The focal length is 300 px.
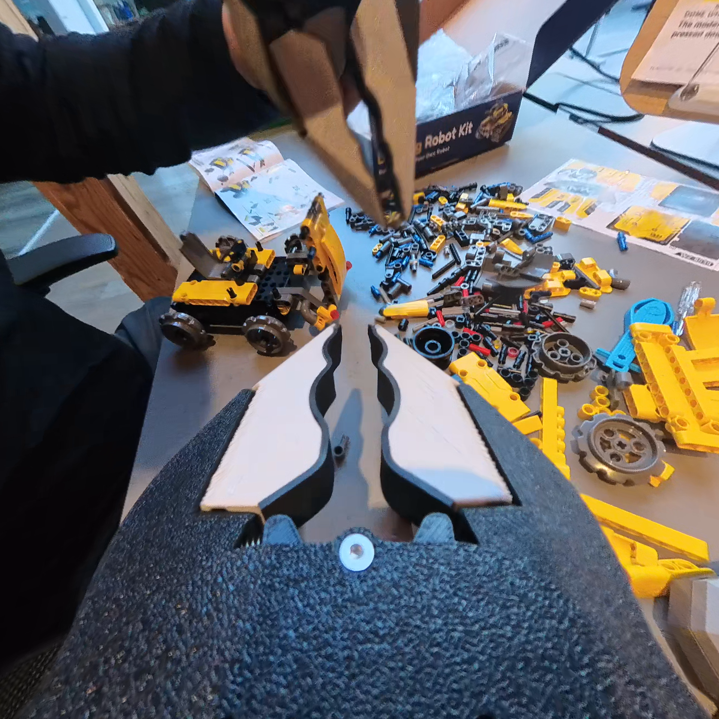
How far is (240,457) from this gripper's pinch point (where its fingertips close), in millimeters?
93

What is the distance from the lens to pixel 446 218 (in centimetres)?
34.2

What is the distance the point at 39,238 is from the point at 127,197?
1885 millimetres

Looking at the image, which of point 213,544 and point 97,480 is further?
point 97,480

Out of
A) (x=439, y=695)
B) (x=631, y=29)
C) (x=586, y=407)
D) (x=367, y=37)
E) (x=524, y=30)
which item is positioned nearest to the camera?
(x=439, y=695)

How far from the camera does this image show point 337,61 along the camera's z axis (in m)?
0.171

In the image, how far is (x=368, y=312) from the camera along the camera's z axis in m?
0.277

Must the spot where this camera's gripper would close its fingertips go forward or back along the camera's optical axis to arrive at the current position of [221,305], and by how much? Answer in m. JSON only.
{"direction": "forward", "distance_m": 0.111}

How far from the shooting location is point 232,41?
212 mm

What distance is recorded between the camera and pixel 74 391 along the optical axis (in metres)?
0.273

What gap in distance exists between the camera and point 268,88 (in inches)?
6.03

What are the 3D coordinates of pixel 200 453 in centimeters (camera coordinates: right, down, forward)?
(-3.9, 2.3, 7.3)

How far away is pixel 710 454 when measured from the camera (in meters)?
0.173

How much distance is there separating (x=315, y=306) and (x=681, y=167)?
17.73 inches

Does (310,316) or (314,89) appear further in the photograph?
(310,316)

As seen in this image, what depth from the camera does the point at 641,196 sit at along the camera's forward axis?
0.322 meters

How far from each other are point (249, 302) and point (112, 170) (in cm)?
22.9

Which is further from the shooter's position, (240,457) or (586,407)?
(586,407)

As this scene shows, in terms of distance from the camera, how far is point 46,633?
23.8 cm

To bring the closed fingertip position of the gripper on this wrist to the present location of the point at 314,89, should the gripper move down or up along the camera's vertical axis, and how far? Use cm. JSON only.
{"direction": "up", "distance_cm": 12.4}

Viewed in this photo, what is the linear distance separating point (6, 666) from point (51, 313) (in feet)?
0.897

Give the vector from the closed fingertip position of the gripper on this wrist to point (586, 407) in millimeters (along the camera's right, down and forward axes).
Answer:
(145, 44, 40)

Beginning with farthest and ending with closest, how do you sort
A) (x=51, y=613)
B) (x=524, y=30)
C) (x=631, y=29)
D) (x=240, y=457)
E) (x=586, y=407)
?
1. (x=631, y=29)
2. (x=524, y=30)
3. (x=51, y=613)
4. (x=586, y=407)
5. (x=240, y=457)

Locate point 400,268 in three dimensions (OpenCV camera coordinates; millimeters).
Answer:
(40, -90, 298)

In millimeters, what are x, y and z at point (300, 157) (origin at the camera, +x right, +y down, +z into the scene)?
(-99, -340, 507)

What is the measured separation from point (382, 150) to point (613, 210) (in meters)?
0.293

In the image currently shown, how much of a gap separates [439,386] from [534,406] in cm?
14.3
